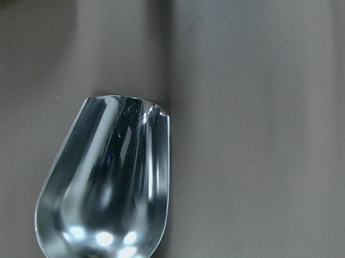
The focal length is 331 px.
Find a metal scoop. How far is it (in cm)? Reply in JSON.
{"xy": [107, 195], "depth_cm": 25.8}
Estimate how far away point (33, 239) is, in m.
0.29
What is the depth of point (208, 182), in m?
0.29
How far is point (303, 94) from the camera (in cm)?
29.2
